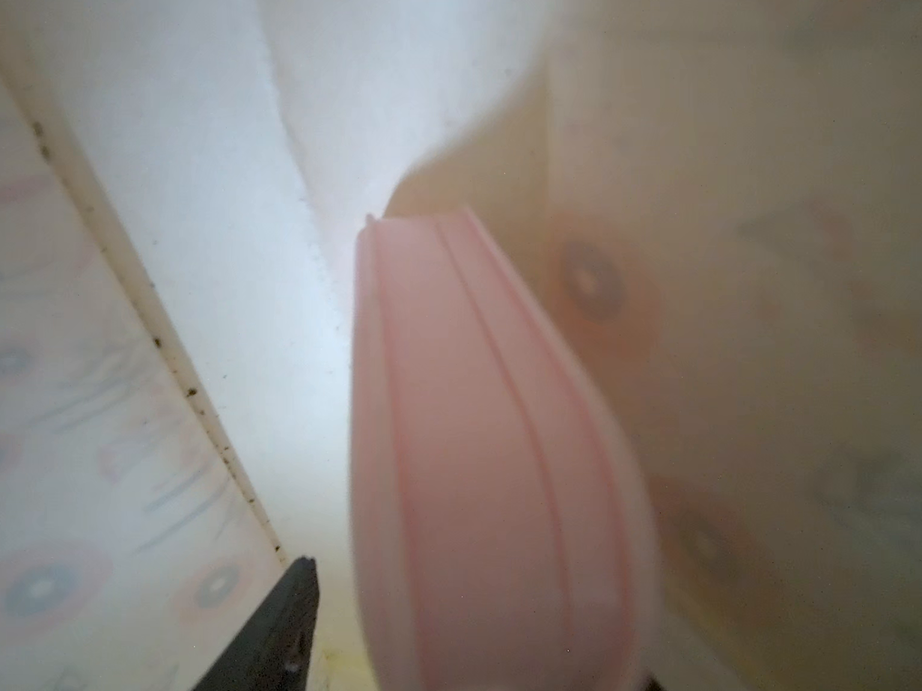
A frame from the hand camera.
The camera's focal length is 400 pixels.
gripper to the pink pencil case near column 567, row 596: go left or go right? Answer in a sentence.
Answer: To grasp the pink pencil case near column 567, row 596, the jaws have to slide right.
